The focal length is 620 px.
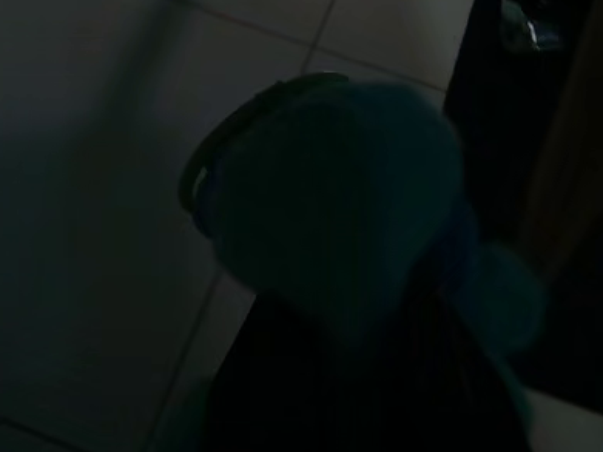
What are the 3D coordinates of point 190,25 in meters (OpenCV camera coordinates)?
(-0.155, -0.281, 0.851)

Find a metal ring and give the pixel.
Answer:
(244, 121)

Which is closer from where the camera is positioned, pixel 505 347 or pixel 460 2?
pixel 505 347

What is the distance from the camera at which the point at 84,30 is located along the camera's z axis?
2.756 ft

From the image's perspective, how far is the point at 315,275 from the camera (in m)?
0.08

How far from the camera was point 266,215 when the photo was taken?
0.08 metres

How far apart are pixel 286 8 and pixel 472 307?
84.8 cm

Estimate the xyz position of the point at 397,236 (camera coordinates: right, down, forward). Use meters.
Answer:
(0.012, 0.001, 0.078)

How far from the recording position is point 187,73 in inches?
32.62

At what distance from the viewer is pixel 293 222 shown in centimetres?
8.0

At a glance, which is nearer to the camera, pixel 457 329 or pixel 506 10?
pixel 457 329

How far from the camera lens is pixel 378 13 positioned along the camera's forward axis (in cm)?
87.9

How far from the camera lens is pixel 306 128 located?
3.13 inches

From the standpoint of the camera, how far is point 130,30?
33.24 inches

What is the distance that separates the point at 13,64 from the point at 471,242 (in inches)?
34.21

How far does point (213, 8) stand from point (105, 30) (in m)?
0.15
